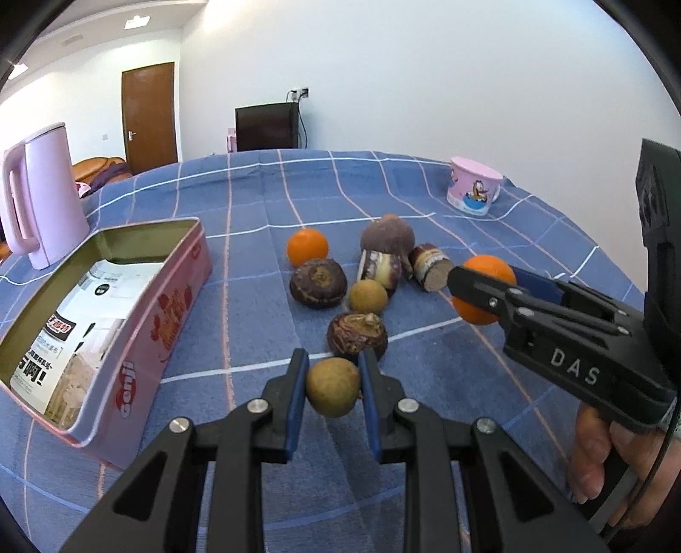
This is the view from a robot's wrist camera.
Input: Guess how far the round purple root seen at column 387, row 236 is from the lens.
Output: It's about 21.0 cm away.
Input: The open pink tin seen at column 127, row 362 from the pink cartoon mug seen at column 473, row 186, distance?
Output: I get 48.9 cm.
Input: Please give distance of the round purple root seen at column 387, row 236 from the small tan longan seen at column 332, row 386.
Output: I get 14.8 cm.
